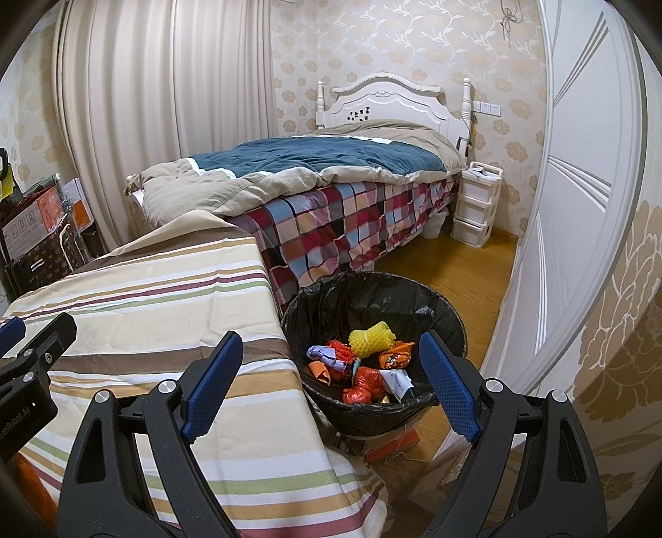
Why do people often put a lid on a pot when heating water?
A lid keeps heat in, so the water boils faster.
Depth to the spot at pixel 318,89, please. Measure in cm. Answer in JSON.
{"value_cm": 223.4}
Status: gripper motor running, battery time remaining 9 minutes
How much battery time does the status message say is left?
The status message says 9 minutes of battery time are left.
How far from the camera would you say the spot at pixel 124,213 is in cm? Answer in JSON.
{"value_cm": 147.8}
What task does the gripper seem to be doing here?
Putting rubbish in a bin
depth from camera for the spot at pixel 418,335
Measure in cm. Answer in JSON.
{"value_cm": 40.0}
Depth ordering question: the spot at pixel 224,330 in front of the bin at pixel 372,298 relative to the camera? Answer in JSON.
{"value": true}
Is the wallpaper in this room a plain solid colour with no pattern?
No, it has a floral pattern.
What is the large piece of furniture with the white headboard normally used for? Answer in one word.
Sleeping
